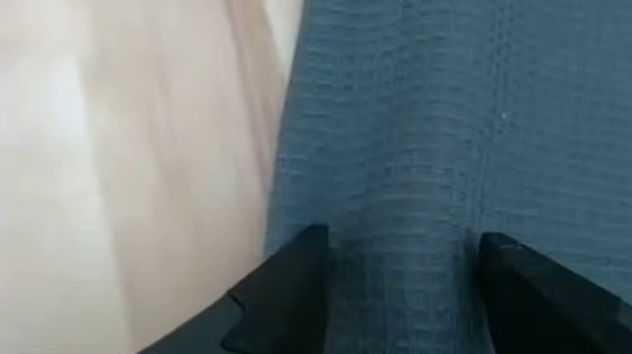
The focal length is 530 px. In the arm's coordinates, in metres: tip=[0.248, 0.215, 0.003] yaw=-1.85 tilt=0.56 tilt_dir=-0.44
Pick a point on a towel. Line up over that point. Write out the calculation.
Towel: pixel (397, 247)
Where the gripper would land: (408, 248)
Offset right in the image ≈ -0.002 m
Offset up in the image ≈ 0.000 m
Image right, in the arm's axes = (cos(yaw), sin(yaw)) = (cos(-1.85), sin(-1.85)) = (-0.276, -0.961)
Image up, in the arm's axes = (-sin(yaw), cos(yaw)) = (0.961, -0.276)
Move = offset right × image right + offset up × image up = -0.002 × (-0.276, -0.961) + 0.000 × (0.961, -0.276) = (0.001, 0.002) m
Goal = tip + move = (0.248, 0.215) + (0.001, 0.002) = (0.249, 0.217) m
Distance to move = √(0.001² + 0.002²) = 0.002 m
Lined up before moving (within 0.02 m)? 0.002 < 0.02, so yes
